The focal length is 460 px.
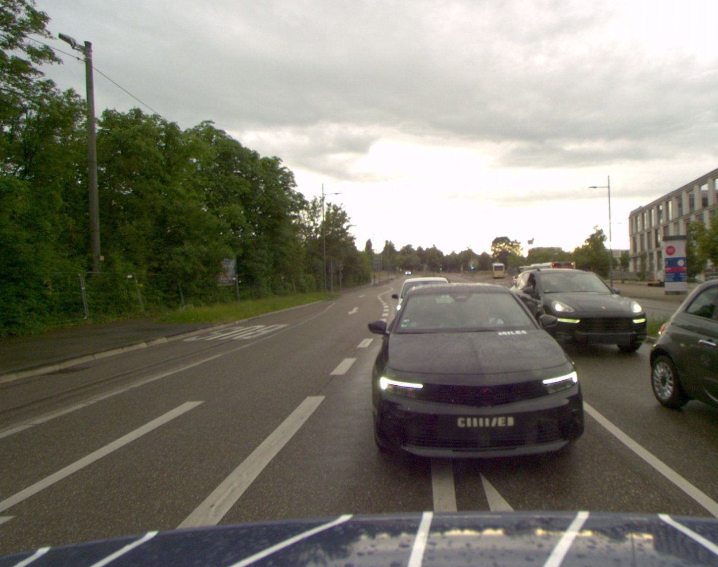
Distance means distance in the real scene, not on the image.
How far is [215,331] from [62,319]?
17.9 ft

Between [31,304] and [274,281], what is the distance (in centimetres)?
2430

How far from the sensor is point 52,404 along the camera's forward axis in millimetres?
7926

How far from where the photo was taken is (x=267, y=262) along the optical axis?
122ft

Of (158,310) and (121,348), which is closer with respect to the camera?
(121,348)

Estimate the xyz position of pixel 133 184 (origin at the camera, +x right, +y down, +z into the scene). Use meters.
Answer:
(-10.35, -4.69, 23.81)

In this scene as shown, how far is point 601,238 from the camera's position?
43.9 metres

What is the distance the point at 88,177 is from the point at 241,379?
69.0 feet

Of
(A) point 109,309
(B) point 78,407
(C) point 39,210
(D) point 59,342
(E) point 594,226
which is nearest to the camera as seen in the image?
(B) point 78,407

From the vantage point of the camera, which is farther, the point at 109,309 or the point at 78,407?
the point at 109,309

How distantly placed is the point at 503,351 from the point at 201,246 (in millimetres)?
24542

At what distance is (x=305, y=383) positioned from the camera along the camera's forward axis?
306 inches

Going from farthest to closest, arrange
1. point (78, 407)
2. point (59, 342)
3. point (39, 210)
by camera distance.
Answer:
point (39, 210) > point (59, 342) > point (78, 407)

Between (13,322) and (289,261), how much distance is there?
1048 inches

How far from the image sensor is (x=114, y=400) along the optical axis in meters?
7.80

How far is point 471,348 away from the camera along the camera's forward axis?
4.20m

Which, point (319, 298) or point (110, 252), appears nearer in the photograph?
point (110, 252)

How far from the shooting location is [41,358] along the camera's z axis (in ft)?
38.5

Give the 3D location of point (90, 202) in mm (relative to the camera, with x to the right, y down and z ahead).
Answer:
(-11223, -3494, 21921)

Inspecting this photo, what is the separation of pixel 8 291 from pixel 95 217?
6.52m

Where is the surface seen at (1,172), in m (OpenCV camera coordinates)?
(-9.98, -3.17, 14.97)

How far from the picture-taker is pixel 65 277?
1844 cm

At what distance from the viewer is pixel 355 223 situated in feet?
220
